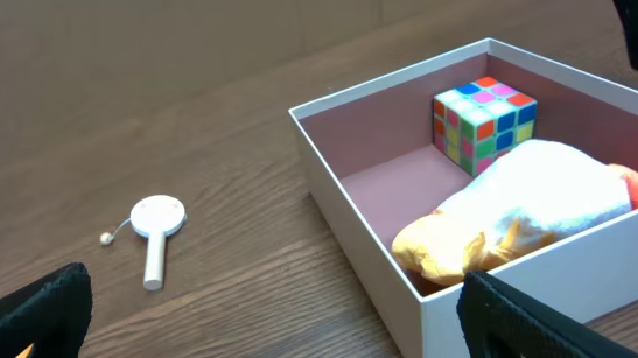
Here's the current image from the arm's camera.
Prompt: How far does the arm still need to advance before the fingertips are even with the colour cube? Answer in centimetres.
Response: 21

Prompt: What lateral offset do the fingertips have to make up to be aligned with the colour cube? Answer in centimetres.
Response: right 16

